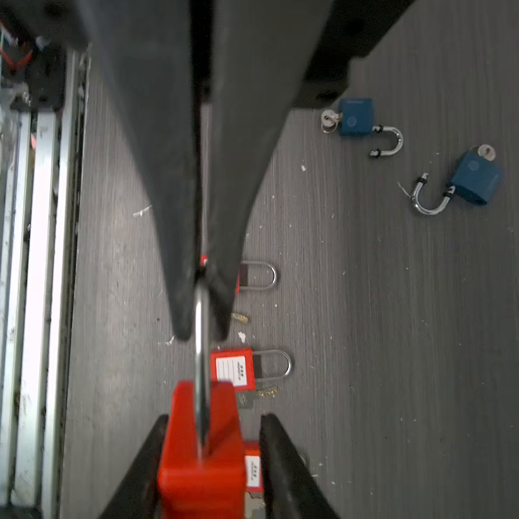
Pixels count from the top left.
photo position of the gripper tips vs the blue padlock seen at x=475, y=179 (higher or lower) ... Lower.
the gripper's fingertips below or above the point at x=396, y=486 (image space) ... Above.
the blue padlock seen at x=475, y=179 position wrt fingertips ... 28.1 cm to the right, 2.1 cm up, 25.5 cm forward.
